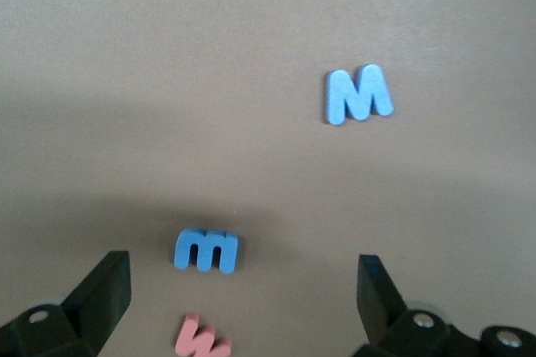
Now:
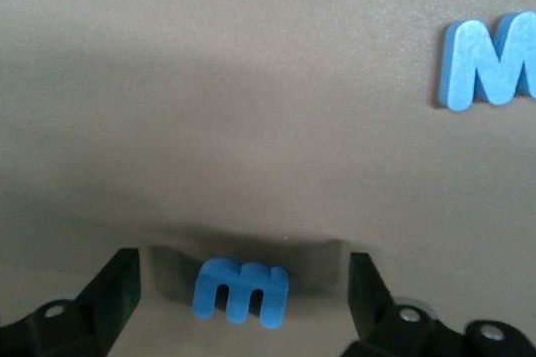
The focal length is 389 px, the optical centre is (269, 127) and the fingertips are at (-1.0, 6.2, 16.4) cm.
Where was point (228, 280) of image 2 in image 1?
[197, 241]
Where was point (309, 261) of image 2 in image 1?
[250, 226]
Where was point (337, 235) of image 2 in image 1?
[267, 209]
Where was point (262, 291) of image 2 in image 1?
[220, 247]
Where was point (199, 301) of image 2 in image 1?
[178, 257]
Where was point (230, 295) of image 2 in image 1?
[199, 251]
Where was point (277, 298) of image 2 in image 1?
[230, 252]
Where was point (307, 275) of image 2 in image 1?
[249, 235]
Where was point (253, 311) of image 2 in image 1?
[215, 262]
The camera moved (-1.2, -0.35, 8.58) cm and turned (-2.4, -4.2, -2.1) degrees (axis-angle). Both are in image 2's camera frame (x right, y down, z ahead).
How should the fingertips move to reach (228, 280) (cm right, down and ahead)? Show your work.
Same point in image 1: (197, 241)
Lens distortion: small
With the camera's turn undone = (197, 241) rotated by (2.4, 4.2, 2.1) degrees = (223, 220)
Parallax in y = 220 - 280 = -60 px
Pixels from centre = 220 - 127 = 93 px
Depth = (focal length · move down - pixels from centre · move ahead) / parallax = (389 · (-0.35) - 93 · 8.58) / (-60) = (-136.15 - 797.94) / (-60) = -934.09 / (-60) = 15.6 cm
Right of the camera = (x - centre x) · depth / focal length = (228 - 269) · 15.6 / 389 = -1.6 cm
Down from the camera = (y - centre y) · depth / focal length = (280 - 127) · 15.6 / 389 = 6.1 cm
From the fingertips = (right, down, depth) - fingertips = (-1.6, 6.1, 15.6) - (-1.0, 6.2, 16.4) = (-0.6, -0.1, -0.8) cm
Between the fingers? yes
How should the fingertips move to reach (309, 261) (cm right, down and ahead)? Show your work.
Same point in image 1: (250, 226)
Lens distortion: small
With the camera's turn undone = (250, 226) rotated by (2.4, 4.2, 2.1) degrees = (275, 208)
Parallax in y = 208 - 261 = -53 px
Pixels from centre = 208 - 127 = 81 px
Depth = (focal length · move down - pixels from centre · move ahead) / parallax = (389 · (-0.35) - 81 · 8.58) / (-53) = (-136.15 - 694.98) / (-53) = -831.13 / (-53) = 15.7 cm
Right of the camera = (x - centre x) · depth / focal length = (309 - 269) · 15.7 / 389 = 1.6 cm
Down from the camera = (y - centre y) · depth / focal length = (261 - 127) · 15.7 / 389 = 5.4 cm
From the fingertips = (right, down, depth) - fingertips = (1.6, 5.4, 15.7) - (-1.0, 6.2, 16.4) = (2.6, -0.8, -0.7) cm
Between the fingers? maybe
